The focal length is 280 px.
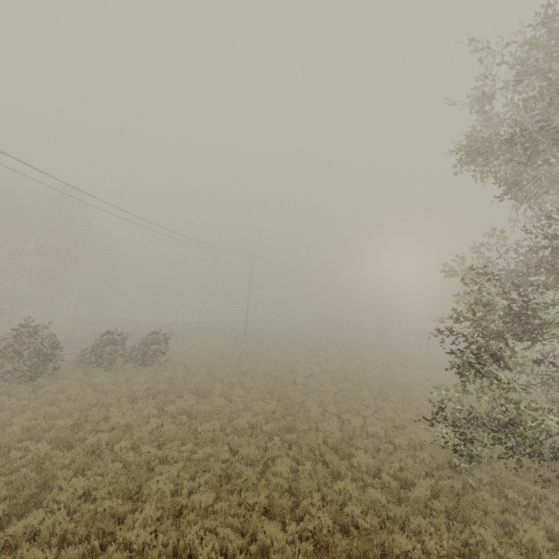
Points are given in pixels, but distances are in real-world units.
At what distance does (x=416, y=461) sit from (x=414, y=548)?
13.9 ft

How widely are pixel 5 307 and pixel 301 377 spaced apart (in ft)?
110

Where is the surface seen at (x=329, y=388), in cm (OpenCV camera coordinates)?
(311, 674, 1731)

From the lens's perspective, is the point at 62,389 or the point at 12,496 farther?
the point at 62,389

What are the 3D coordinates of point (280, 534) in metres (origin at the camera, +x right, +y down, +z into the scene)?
(0.03, 5.71, 6.27)

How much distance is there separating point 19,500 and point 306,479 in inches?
283

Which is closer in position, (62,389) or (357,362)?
(62,389)

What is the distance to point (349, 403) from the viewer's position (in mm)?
15438

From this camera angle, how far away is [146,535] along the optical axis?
5.88 meters

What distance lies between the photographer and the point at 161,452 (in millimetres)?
9164

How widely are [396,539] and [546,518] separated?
434 cm

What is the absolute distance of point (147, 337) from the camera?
19.8 m

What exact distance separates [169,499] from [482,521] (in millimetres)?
7827

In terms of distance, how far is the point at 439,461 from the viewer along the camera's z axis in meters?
9.88

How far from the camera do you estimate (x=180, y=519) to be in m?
7.01

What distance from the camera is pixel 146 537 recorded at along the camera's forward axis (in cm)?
625

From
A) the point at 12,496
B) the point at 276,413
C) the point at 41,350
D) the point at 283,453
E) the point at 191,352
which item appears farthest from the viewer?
the point at 191,352

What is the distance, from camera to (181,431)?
10.7 meters

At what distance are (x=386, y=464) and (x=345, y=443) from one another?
5.92ft

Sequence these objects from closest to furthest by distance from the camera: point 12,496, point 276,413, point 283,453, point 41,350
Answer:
point 12,496 < point 283,453 < point 276,413 < point 41,350

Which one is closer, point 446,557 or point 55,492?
point 446,557
